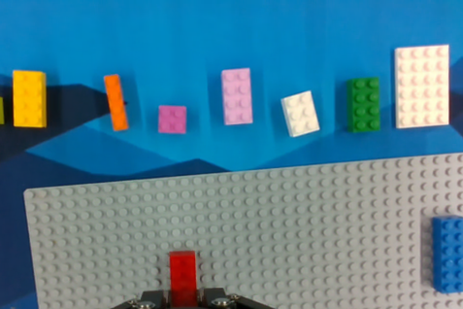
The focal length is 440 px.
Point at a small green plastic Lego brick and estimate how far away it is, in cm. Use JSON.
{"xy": [364, 110], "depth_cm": 26.4}
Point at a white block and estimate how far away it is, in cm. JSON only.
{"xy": [422, 61], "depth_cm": 26.9}
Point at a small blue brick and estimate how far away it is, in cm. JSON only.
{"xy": [448, 224], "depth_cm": 27.2}
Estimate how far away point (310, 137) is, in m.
0.28
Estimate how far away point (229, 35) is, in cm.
26.6
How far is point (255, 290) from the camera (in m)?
0.28
